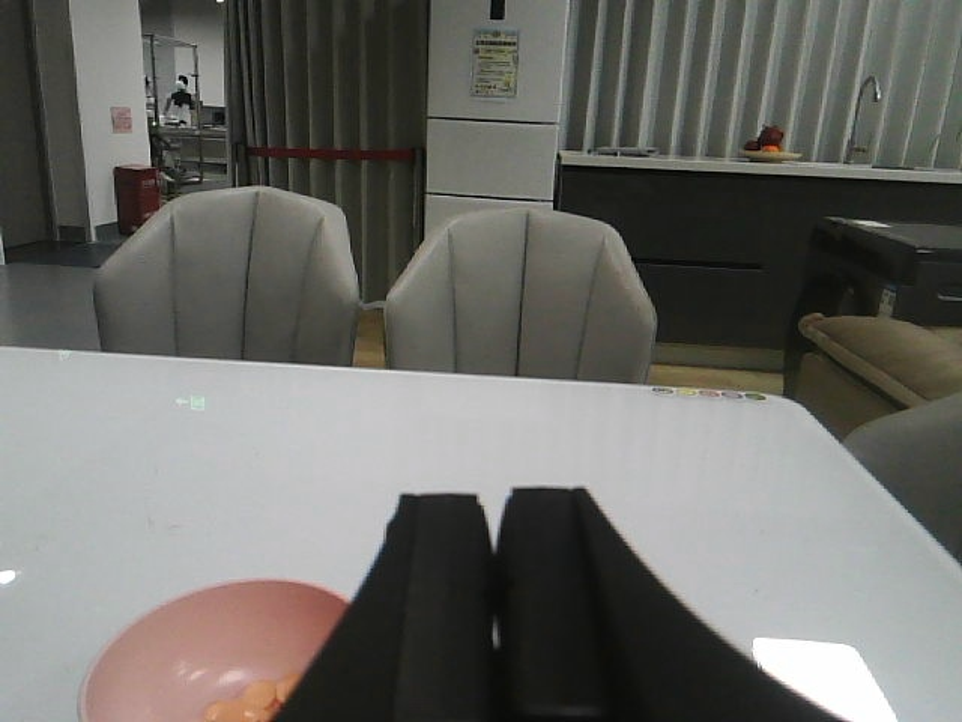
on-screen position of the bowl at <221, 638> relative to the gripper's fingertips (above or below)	Below
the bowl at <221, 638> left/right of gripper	Left
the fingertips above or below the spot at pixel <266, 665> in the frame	Above
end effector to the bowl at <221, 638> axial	0.217m
